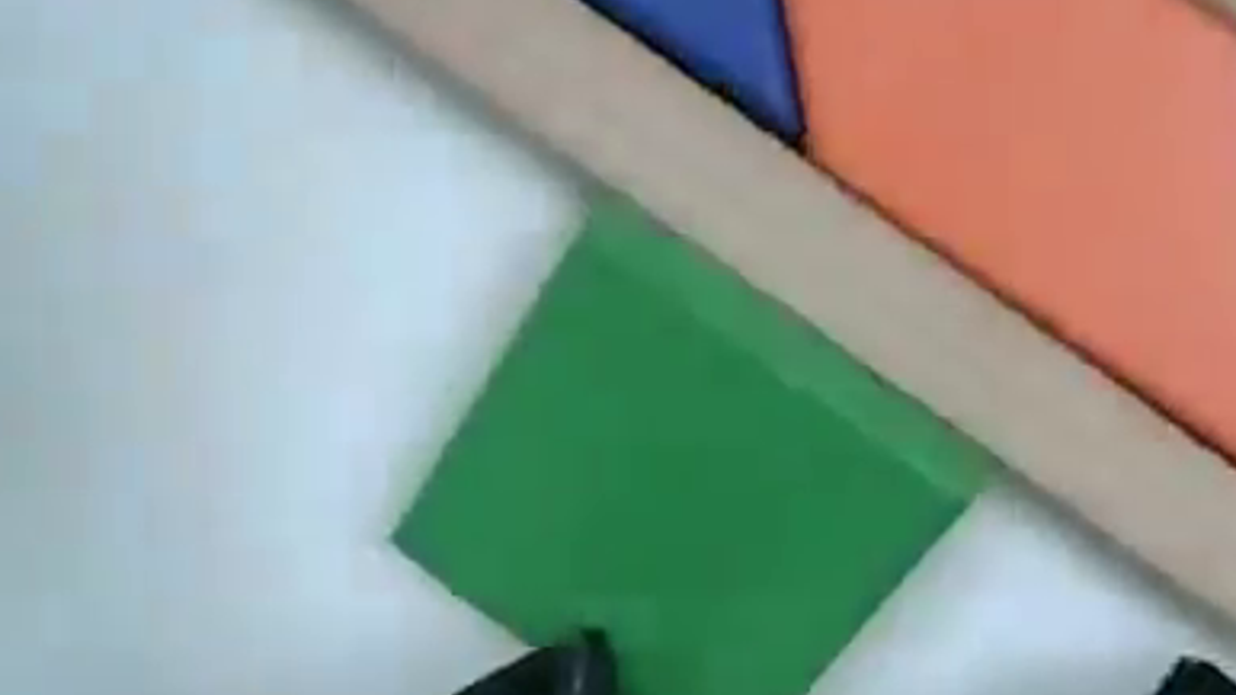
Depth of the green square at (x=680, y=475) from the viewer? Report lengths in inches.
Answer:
4.8 in
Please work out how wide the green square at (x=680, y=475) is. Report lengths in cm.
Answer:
3.8 cm
